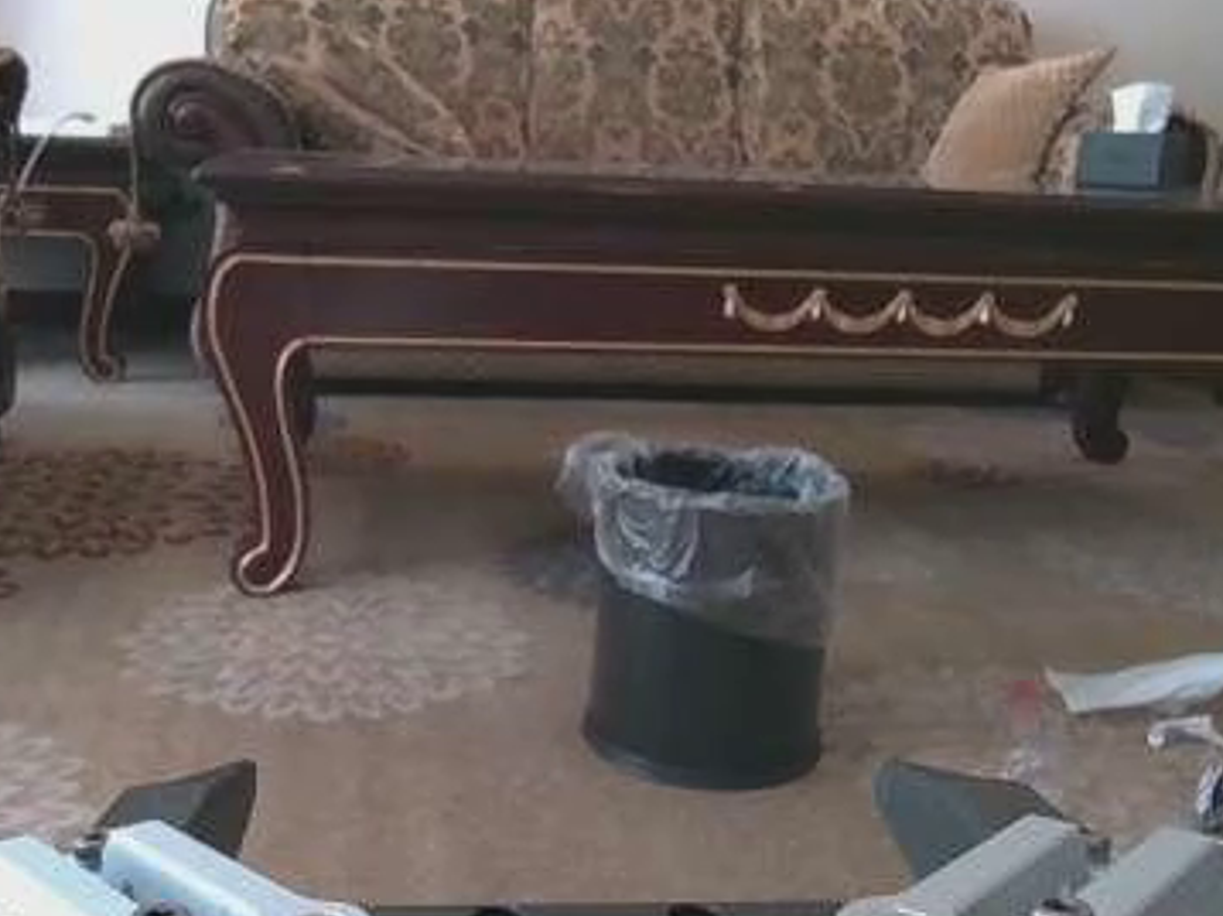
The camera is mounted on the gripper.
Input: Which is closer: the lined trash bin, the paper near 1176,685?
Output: the lined trash bin
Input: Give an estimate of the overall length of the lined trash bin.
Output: 0.33 meters
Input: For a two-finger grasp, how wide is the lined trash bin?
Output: 0.20 meters
